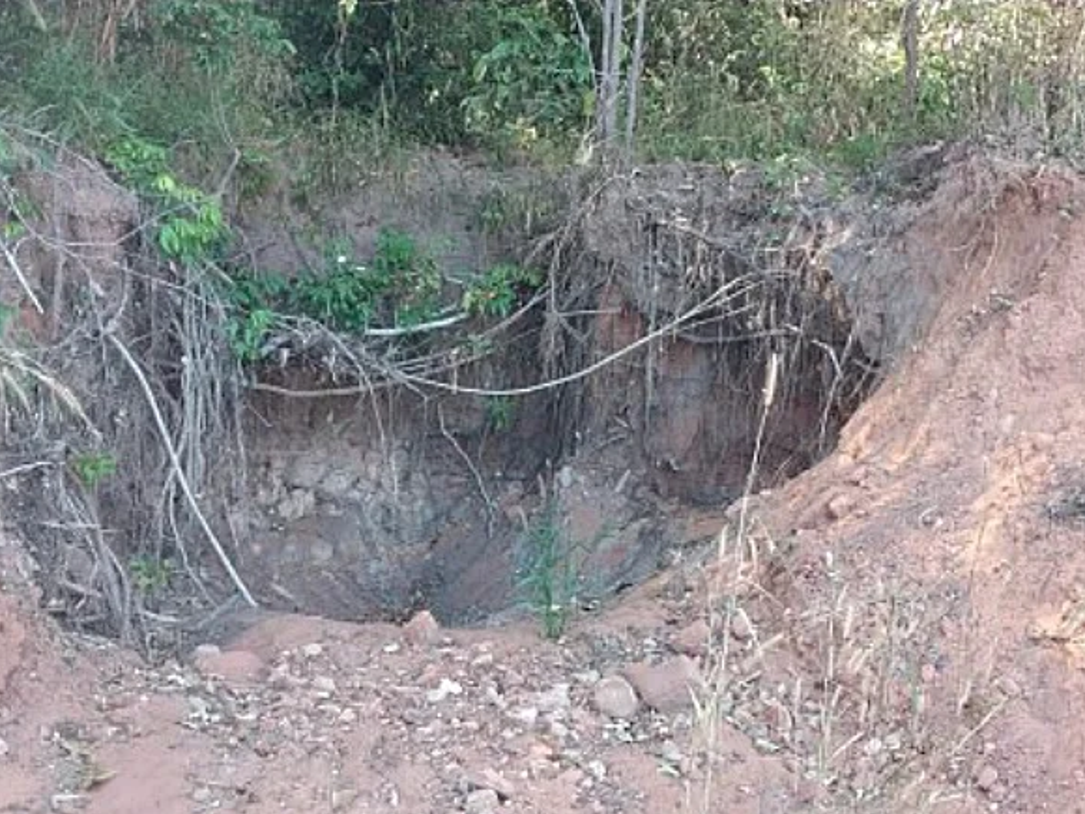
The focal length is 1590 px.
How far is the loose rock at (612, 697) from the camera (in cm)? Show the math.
Edges: (590, 699), (639, 699)
Real span ≈ 12.3 cm
Span in the image = 639 - 590 = 49 px
Depth = focal length · real span / span in the image = 1590 · 12.3 / 49 = 399.1 cm
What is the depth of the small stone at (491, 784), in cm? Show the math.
Edges: (471, 776), (515, 792)
Real span ≈ 10.9 cm
Span in the image = √((515 - 471)² + (792 - 776)²) = 47 px
Depth = focal length · real span / span in the image = 1590 · 10.9 / 47 = 368.7 cm
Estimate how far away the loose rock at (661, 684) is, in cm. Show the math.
Edges: (624, 676), (700, 676)
Real span ≈ 19.4 cm
Span in the image = 700 - 624 = 76 px
Depth = focal length · real span / span in the image = 1590 · 19.4 / 76 = 405.9 cm
